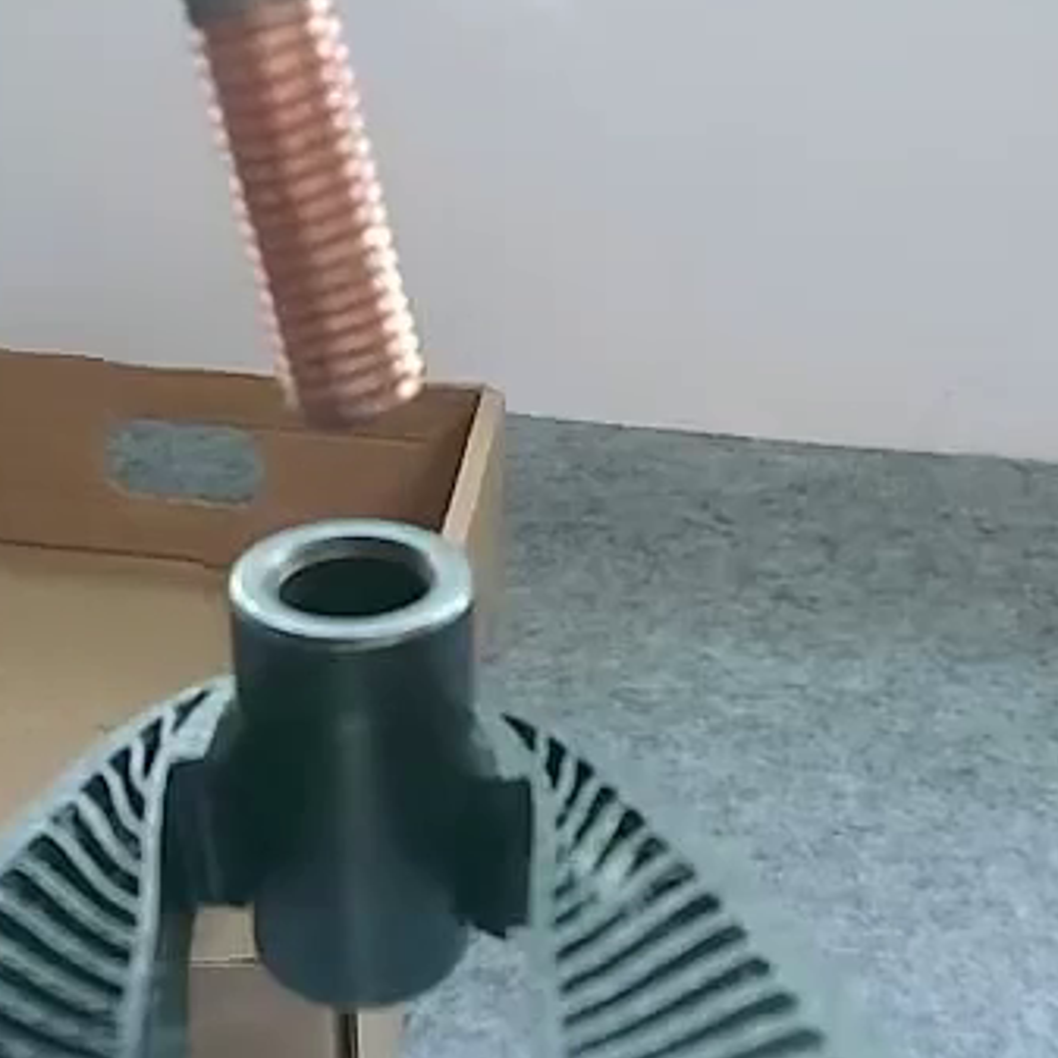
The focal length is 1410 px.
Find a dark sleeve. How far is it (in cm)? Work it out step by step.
Pixel: (346, 748)
Edges: (357, 519), (357, 1009)
Size in pixels = 1009 - 519 = 490 px
Real size ≈ 4.1 cm
Distance from the camera = focal length · real size / size in pixels = 1410 · 4.1 / 490 = 11.8 cm
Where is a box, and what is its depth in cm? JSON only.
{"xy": [7, 651], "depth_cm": 37.3}
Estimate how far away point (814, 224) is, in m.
0.440
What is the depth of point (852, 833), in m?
0.327
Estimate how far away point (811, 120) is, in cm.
42.4
